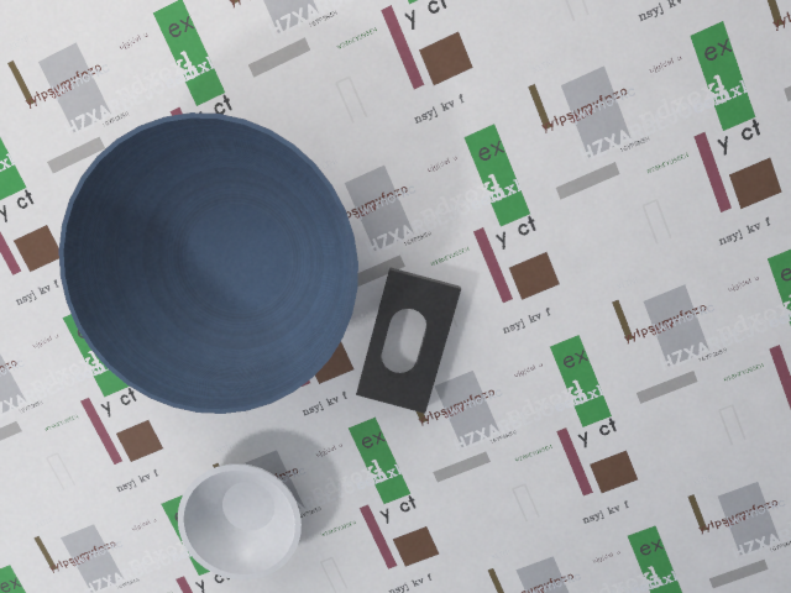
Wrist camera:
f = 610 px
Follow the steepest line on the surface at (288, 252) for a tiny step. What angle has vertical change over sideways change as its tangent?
6°
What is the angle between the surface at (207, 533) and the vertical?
43°
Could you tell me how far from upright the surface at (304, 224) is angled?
54°
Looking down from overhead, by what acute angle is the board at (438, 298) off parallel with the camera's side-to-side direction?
75°
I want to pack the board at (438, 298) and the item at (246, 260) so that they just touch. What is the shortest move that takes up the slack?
0.03 m
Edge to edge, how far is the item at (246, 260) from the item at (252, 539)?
0.06 m
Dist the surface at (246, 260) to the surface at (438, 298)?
0.14 m
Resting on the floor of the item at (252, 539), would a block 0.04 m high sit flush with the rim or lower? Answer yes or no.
No
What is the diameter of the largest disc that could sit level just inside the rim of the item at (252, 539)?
0.08 m
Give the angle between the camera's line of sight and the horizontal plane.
80°
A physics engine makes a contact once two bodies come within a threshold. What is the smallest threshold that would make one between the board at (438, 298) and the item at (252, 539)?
0.08 m
